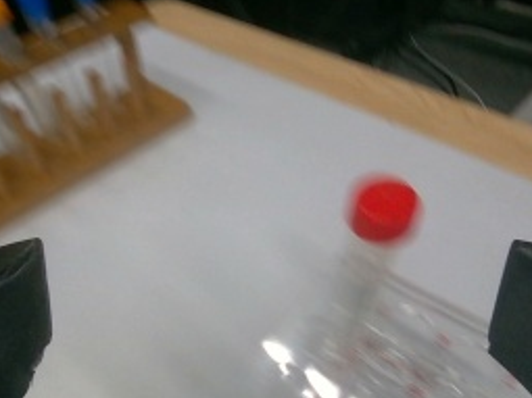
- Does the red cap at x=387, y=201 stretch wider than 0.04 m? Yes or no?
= No.
